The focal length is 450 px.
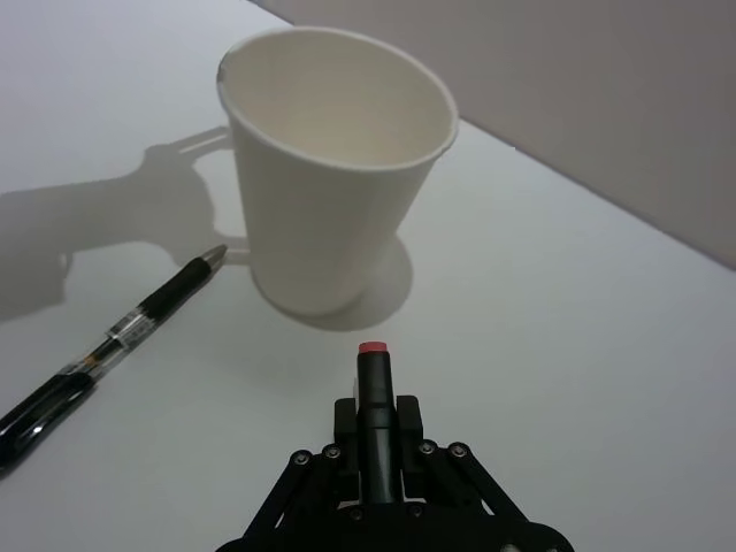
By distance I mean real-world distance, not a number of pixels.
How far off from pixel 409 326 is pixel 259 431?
0.097 meters

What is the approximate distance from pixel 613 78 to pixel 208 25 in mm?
327

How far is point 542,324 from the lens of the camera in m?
0.273

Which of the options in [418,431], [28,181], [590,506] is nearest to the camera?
[418,431]

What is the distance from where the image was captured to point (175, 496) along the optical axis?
0.181 m

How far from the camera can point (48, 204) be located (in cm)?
24.7

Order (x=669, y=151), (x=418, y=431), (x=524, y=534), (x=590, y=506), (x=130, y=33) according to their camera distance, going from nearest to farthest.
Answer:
(x=524, y=534) < (x=418, y=431) < (x=590, y=506) < (x=669, y=151) < (x=130, y=33)

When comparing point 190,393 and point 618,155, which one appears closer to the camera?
point 190,393

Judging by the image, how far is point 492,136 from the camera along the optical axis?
37.7 cm

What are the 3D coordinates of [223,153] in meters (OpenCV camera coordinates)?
(-0.095, -0.082, 0.301)

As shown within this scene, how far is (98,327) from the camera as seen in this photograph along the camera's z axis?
212mm

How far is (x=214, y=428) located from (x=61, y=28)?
33.8 centimetres

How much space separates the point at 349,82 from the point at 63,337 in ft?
0.569

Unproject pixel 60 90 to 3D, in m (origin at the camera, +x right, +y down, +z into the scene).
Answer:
(-0.207, -0.126, 0.304)

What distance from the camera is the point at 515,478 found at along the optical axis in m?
0.216

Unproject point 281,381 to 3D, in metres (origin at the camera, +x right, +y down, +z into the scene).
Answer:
(-0.040, 0.050, 0.216)

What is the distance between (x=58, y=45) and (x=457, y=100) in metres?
0.307

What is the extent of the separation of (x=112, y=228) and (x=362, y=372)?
17.0 centimetres

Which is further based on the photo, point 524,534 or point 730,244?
point 730,244

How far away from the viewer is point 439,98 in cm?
18.0

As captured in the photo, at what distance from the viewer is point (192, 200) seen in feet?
0.889

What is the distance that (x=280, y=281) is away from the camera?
8.24 inches

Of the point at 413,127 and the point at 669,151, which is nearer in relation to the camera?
the point at 413,127
